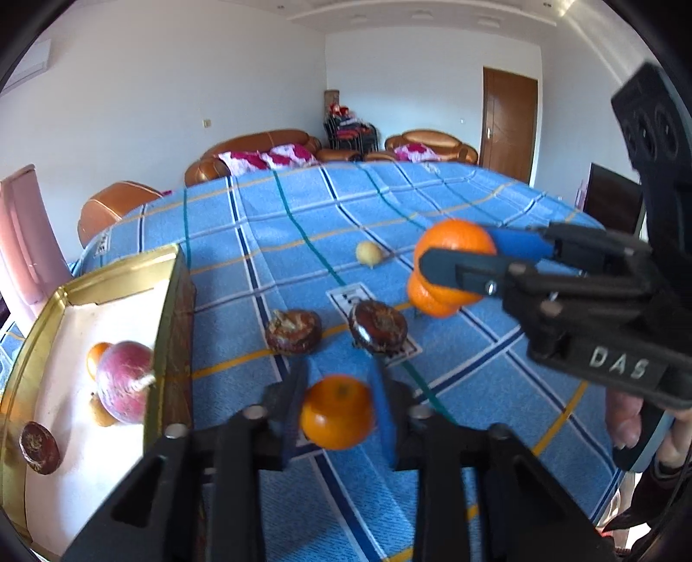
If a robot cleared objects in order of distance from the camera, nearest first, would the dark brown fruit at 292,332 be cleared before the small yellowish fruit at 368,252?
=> Yes.
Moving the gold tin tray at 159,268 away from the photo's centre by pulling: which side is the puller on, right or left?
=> Left.
